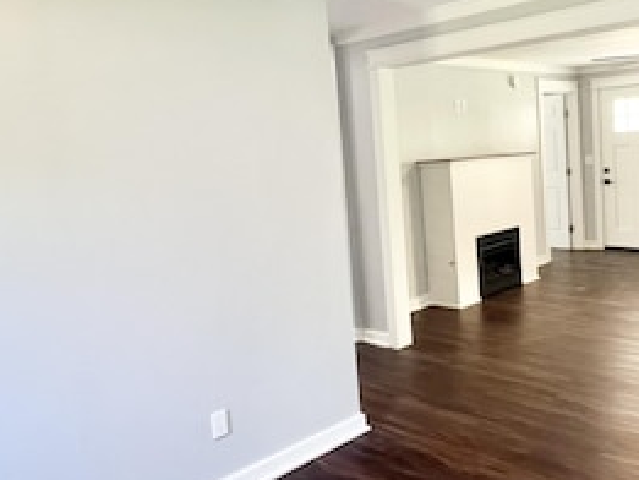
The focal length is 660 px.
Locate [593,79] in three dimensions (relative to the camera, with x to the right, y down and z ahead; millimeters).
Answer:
(3384, -1982, 7551)

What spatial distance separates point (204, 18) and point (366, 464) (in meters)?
2.15

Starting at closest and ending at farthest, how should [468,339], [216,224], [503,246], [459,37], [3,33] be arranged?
[3,33] → [216,224] → [459,37] → [468,339] → [503,246]

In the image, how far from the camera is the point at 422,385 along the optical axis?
13.4ft

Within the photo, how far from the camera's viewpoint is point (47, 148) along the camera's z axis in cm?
262

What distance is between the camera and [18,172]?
2.57 meters

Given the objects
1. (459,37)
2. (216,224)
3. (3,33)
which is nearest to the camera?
(3,33)

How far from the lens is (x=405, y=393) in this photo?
13.2ft

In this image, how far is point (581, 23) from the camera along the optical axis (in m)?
3.15

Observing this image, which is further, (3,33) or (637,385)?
(637,385)

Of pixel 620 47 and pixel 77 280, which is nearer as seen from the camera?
pixel 77 280

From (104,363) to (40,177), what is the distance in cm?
73

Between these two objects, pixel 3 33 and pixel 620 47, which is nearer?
pixel 3 33

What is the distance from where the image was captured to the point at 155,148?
2.86 metres

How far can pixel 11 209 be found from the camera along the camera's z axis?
2563mm

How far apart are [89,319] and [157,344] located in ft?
0.95

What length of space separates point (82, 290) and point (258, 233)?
0.77 meters

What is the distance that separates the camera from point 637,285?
19.2 feet

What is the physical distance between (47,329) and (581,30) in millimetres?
2739

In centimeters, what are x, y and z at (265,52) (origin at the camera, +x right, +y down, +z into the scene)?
(-21, -87, 314)

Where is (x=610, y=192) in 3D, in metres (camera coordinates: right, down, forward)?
(3.64, -0.60, 7.64)

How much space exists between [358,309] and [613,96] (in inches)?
180

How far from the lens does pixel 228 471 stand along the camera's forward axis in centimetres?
313
